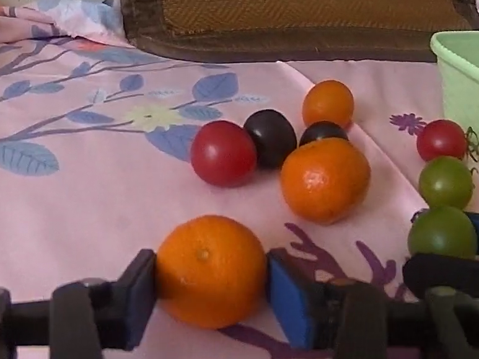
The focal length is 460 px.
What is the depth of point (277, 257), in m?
0.138
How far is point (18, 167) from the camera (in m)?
0.214
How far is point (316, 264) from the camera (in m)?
0.178
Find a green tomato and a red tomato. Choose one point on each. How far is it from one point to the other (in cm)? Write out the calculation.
Green tomato: at (445, 181), depth ~ 19.6 cm
Red tomato: at (222, 154), depth ~ 20.3 cm
Difference in the image plane ~ 10.4 cm
Depth difference = 20.3 - 19.6 = 0.7 cm
Total distance = sqrt(difference in the image plane**2 + depth difference**2) = sqrt(10.4**2 + 0.7**2) = 10.4 cm
